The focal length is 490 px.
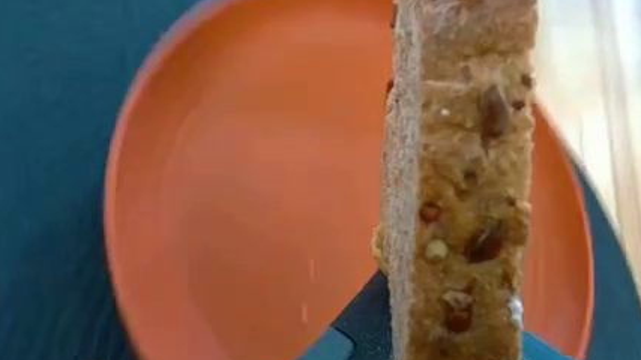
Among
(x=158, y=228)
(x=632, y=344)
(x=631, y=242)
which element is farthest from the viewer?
(x=631, y=242)

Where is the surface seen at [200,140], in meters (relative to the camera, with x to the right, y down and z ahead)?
(-0.041, -0.014, 0.174)

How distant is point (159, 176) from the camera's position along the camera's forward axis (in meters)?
0.161

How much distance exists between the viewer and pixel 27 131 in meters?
0.163

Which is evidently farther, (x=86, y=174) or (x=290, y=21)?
(x=290, y=21)

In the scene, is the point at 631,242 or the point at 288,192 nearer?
the point at 288,192

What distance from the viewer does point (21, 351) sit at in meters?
0.144

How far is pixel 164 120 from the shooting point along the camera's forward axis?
16.3 centimetres

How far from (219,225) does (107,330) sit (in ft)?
0.155

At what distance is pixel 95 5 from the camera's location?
0.185 metres

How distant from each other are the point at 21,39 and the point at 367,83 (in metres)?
0.128

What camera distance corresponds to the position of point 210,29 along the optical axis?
172mm

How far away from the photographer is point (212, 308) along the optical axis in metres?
0.160

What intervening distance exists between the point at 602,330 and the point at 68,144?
258mm

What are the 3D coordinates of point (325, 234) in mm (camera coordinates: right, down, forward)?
(2, 21, 187)

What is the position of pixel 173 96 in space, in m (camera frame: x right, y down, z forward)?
(-0.048, -0.027, 0.165)

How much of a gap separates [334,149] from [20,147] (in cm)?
10.8

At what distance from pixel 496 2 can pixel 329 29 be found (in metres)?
0.153

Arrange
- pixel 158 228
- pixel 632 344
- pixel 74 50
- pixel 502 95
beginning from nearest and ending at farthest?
pixel 502 95 < pixel 158 228 < pixel 74 50 < pixel 632 344

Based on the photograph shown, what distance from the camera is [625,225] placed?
27.9cm

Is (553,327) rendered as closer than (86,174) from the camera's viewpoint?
No

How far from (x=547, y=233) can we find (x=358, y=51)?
0.396 feet

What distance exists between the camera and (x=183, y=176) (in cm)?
16.9
